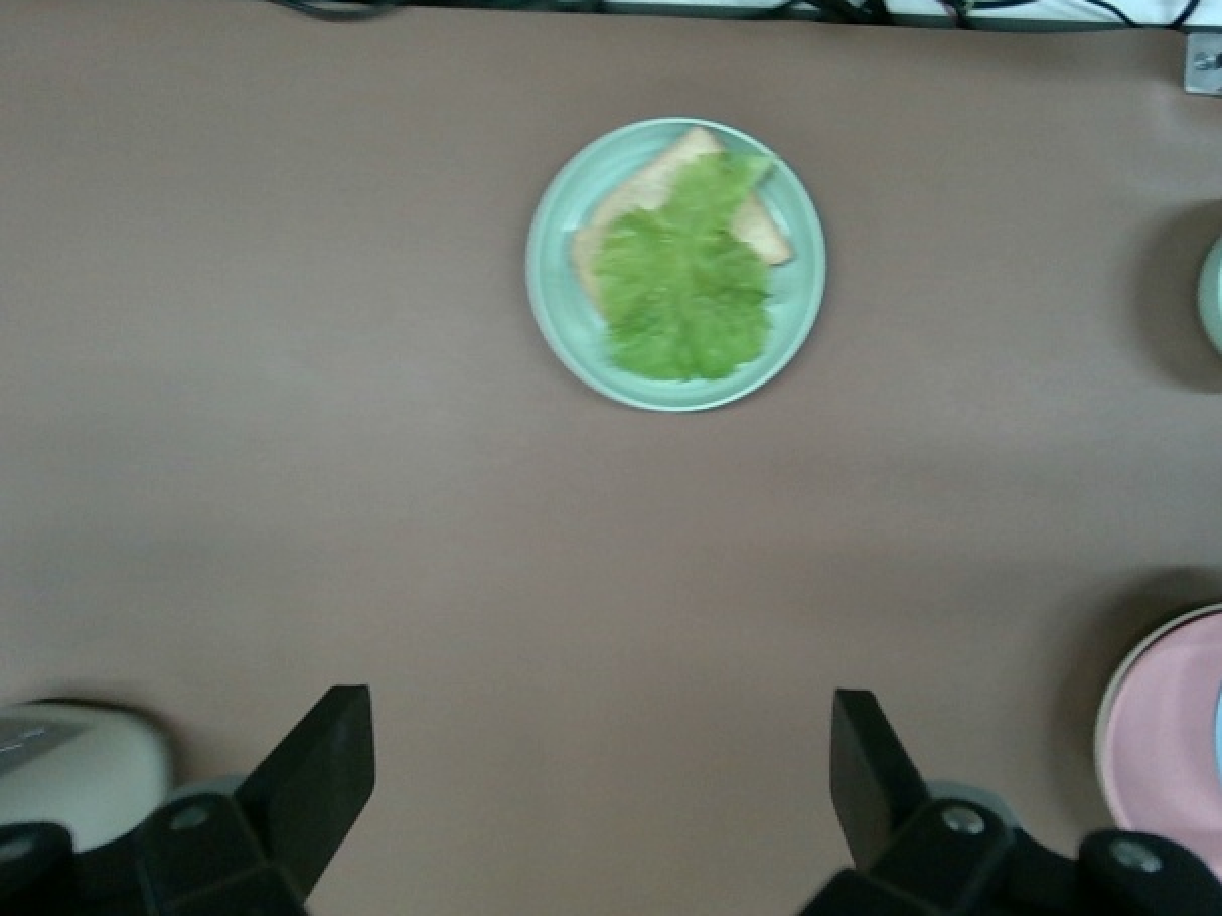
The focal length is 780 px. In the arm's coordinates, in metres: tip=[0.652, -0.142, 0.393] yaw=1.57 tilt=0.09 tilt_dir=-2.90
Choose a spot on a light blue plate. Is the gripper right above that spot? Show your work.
Light blue plate: at (570, 323)
Going straight down, the gripper lands at: (650, 530)
Gap right in the image: about -0.051 m
Gap up in the image: about 0.146 m
Image right, in the arm's axes = (cos(yaw), sin(yaw)) = (cos(1.57), sin(1.57)) = (0.001, 1.000)
Image up, in the arm's axes = (-sin(yaw), cos(yaw)) = (-1.000, 0.001)
Move = gap right * image right + gap up * image up = -0.051 * (0.001, 1.000) + 0.146 * (-1.000, 0.001) = (-0.146, -0.051) m
Goal = tip + move = (0.652, -0.142) + (-0.146, -0.051) = (0.506, -0.193) m
Distance to move = sqrt((-0.146)^2 + (-0.051)^2) = 0.155 m
Lined up (within 0.02 m)? 0.155 >= 0.02, so no
